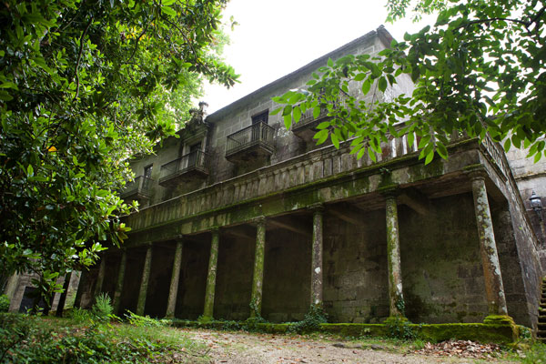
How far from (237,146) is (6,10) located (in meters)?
14.8

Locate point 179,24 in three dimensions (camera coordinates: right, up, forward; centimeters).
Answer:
(-179, 303, 738)

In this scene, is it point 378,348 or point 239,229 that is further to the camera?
point 239,229

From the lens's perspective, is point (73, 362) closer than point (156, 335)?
Yes

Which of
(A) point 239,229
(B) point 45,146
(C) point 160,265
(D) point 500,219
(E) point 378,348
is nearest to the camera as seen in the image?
(B) point 45,146

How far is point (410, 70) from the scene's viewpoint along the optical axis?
3797 mm

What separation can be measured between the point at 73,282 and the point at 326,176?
2383 centimetres

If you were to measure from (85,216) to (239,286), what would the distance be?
11.6m

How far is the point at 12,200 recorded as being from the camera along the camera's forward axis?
13.7ft

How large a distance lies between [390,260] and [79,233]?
7.14 m

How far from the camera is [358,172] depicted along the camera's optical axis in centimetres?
1054

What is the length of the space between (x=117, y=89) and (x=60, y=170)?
3572 millimetres

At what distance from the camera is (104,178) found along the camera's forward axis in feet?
36.4

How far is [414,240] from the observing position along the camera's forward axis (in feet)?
37.5

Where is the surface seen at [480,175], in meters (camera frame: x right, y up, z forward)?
(4.77, 0.16, 8.82)

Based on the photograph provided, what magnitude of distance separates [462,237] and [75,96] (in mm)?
9924

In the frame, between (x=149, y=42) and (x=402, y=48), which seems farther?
(x=149, y=42)

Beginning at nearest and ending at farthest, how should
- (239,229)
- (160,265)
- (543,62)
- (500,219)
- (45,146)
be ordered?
1. (543,62)
2. (45,146)
3. (500,219)
4. (239,229)
5. (160,265)

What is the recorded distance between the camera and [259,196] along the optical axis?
12.6 m

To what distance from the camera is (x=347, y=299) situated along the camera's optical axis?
39.8 ft

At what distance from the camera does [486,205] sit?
8.60 metres

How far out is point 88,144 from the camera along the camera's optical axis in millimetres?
4609

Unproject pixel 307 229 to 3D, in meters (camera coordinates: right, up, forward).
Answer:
(1.18, -1.65, 13.28)
